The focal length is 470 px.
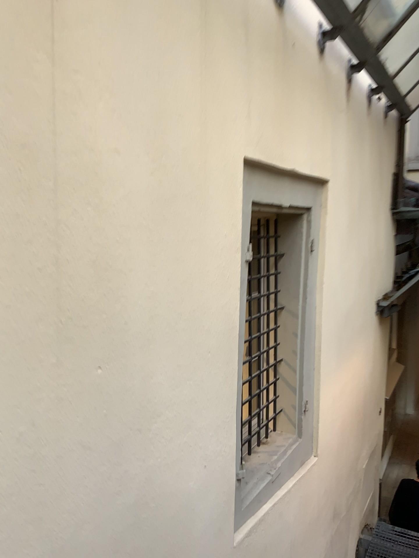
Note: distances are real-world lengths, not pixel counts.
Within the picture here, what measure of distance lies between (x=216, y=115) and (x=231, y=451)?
50.6 inches

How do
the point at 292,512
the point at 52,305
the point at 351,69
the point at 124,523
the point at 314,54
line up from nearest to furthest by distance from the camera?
1. the point at 52,305
2. the point at 124,523
3. the point at 314,54
4. the point at 292,512
5. the point at 351,69

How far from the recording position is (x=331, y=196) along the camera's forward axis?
9.37 ft

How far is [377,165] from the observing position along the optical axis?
402 centimetres

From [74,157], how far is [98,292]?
32cm

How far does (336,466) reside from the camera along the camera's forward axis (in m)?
3.47

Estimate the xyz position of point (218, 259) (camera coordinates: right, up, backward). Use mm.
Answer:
(28, 64, -1657)

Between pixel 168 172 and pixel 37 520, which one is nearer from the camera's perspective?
pixel 37 520

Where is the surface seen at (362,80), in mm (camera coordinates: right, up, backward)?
(1007, 1306, -3084)

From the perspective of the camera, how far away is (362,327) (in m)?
3.83

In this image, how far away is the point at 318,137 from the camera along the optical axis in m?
2.56

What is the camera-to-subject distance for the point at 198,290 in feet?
5.12

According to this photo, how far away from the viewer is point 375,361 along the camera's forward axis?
436 cm

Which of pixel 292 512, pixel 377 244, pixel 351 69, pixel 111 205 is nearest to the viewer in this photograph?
pixel 111 205

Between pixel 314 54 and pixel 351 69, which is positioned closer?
pixel 314 54

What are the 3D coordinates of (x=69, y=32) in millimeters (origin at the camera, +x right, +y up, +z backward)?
(-303, 528, -1002)

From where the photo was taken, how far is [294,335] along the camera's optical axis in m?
2.85

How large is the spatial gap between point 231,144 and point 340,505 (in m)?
3.20

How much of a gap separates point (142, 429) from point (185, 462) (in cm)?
32

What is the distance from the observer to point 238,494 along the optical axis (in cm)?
214

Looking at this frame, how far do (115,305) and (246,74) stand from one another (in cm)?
107

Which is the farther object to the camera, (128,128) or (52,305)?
(128,128)

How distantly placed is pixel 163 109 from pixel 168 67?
0.12 m
